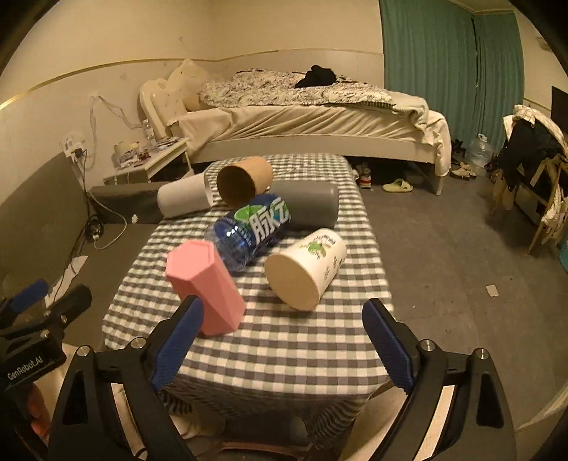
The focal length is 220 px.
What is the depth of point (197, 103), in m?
1.408
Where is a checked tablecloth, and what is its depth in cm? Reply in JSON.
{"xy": [284, 340], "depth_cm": 20.9}
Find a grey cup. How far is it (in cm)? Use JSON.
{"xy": [305, 204], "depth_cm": 30.7}
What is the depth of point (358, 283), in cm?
25.5
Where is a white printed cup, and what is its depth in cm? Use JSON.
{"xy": [305, 267], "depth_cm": 19.7}
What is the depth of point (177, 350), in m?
0.074
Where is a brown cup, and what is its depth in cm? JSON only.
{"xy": [243, 181], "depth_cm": 41.6}
